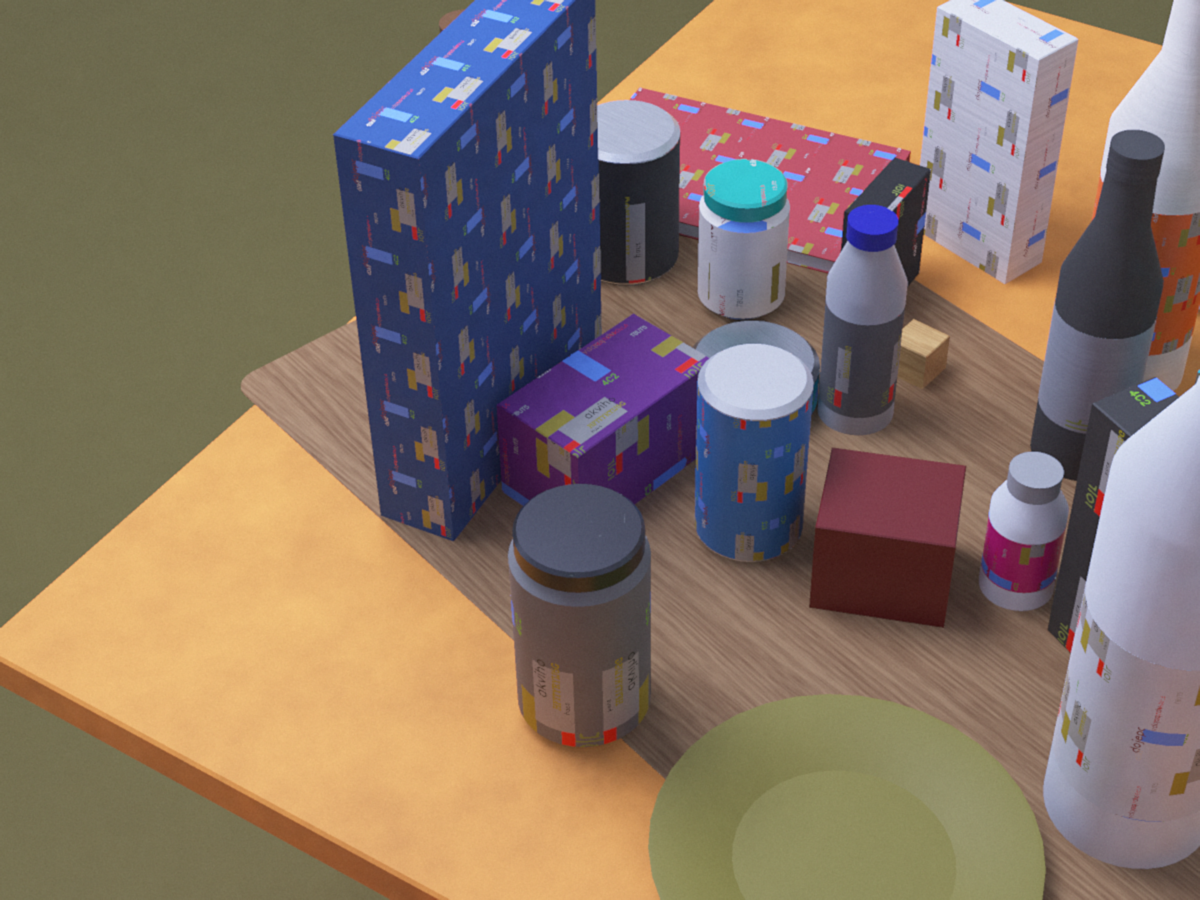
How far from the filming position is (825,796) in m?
1.077

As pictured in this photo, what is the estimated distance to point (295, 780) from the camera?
43.17 inches

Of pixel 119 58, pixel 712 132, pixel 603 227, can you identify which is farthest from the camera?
pixel 119 58

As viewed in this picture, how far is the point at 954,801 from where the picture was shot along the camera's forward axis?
1.068 meters

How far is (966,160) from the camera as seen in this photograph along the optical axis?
1.381 m

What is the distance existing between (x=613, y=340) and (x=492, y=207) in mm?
152

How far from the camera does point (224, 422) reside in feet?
7.393

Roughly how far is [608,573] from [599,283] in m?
0.345

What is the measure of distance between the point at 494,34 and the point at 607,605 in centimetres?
33.3

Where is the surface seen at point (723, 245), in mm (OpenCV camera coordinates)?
(82, -136, 1338)

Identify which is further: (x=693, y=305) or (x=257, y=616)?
(x=693, y=305)

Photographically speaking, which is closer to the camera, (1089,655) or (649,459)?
(1089,655)

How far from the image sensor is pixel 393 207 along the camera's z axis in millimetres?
1070

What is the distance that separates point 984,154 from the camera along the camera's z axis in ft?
4.476

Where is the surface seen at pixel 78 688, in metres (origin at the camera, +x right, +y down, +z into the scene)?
(-0.297, 0.136, 1.148)

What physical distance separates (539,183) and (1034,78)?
343 millimetres

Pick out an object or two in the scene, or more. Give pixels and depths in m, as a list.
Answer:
- box [604, 416]: 1.201 m

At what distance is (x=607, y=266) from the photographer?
1400 mm
